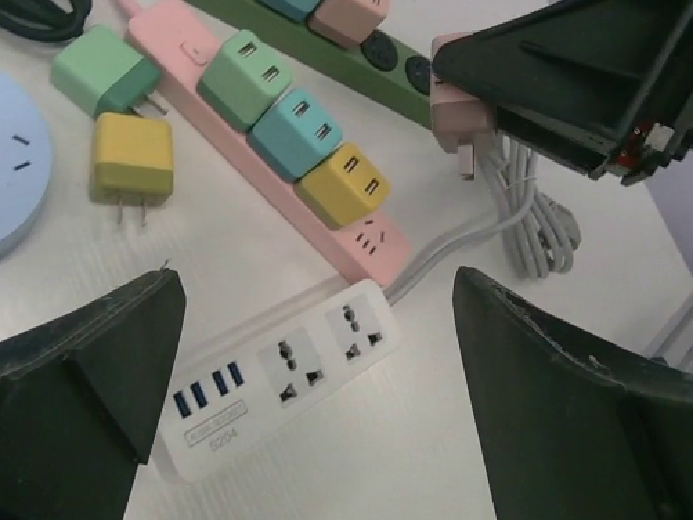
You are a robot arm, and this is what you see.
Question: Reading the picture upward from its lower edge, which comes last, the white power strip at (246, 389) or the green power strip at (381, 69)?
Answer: The green power strip

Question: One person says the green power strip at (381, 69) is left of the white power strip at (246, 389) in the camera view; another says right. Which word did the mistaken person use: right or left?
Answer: Left

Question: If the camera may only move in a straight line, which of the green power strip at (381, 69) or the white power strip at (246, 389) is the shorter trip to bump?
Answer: The white power strip

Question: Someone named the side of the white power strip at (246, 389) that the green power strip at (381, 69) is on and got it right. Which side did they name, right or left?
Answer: Right

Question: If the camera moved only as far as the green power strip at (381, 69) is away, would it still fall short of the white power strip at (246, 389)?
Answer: No

